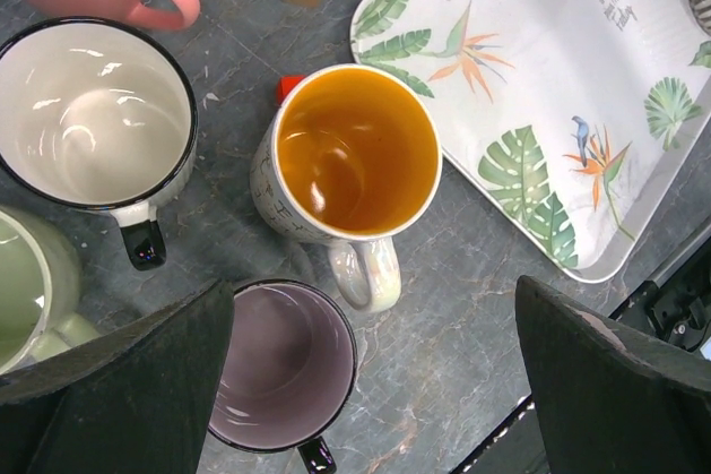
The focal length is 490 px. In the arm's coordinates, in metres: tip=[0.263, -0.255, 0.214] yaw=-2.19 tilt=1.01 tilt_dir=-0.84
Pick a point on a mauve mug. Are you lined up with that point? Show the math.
Mauve mug: at (285, 387)
Where the gripper would land if lowered vertically: (301, 279)
Offset right in the image: about 0.003 m
Offset up in the image: about -0.074 m
Image right, in the arm's axes = (cos(yaw), sin(yaw)) = (cos(-2.19), sin(-2.19)) = (-0.580, -0.814)
Image up, in the arm's axes = (-sin(yaw), cos(yaw)) = (0.814, -0.580)
Move = offset right * image right + offset up * image up = 0.003 * (-0.580, -0.814) + (-0.074) * (0.814, -0.580) = (-0.062, 0.040) m
Target = tip + move = (0.263, -0.255) + (-0.062, 0.040) = (0.201, -0.215) m
Length of the move = sqrt((-0.062)^2 + 0.040^2) = 0.074 m
Lined up (within 0.02 m)? 0.074 >= 0.02, so no
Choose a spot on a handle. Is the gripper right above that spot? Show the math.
Handle: at (365, 266)
Where the gripper would land if lowered vertically: (301, 279)
Offset right in the image: about 0.029 m
Offset up in the image: about 0.006 m
Image right, in the arm's axes = (cos(yaw), sin(yaw)) = (cos(-2.19), sin(-2.19)) = (-0.580, -0.814)
Image up, in the arm's axes = (-sin(yaw), cos(yaw)) = (0.814, -0.580)
Move = offset right * image right + offset up * image up = 0.029 * (-0.580, -0.814) + 0.006 * (0.814, -0.580) = (-0.012, -0.027) m
Target = tip + move = (0.263, -0.255) + (-0.012, -0.027) = (0.251, -0.282) m
Length of the move = sqrt((-0.012)^2 + (-0.027)^2) = 0.030 m
Lined up (within 0.02 m)? 0.030 >= 0.02, so no
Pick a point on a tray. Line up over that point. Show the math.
Tray: at (558, 60)
Where the gripper would land if lowered vertically: (301, 279)
Offset right in the image: about 0.236 m
Offset up in the image: about 0.184 m
Image right, in the arm's axes = (cos(yaw), sin(yaw)) = (cos(-2.19), sin(-2.19)) = (-0.580, -0.814)
Image up, in the arm's axes = (-sin(yaw), cos(yaw)) = (0.814, -0.580)
Move = offset right * image right + offset up * image up = 0.236 * (-0.580, -0.814) + 0.184 * (0.814, -0.580) = (0.013, -0.299) m
Target = tip + move = (0.263, -0.255) + (0.013, -0.299) = (0.276, -0.554) m
Length of the move = sqrt(0.013^2 + (-0.299)^2) = 0.299 m
Lined up before the move (within 0.02 m)? 0.299 >= 0.02, so no
